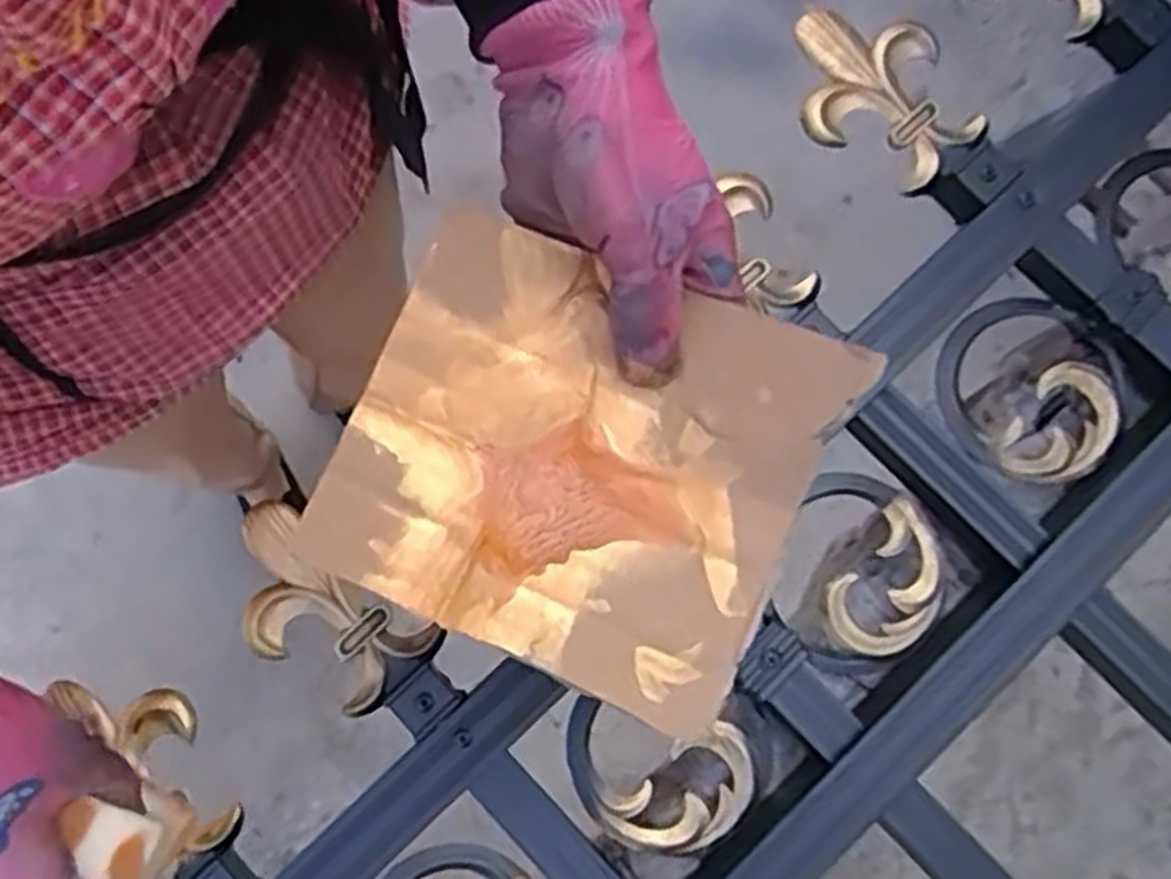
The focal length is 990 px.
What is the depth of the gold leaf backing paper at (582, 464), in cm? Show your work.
Edge pixels: (381, 356), (783, 549)
Physical size ≈ 15.1 cm
Apparent size = sqrt((783 - 381)^2 + (549 - 356)^2) = 446 px
Distance from the camera = focal length * physical size / apparent size = 990 * 15.1 / 446 = 33.5 cm
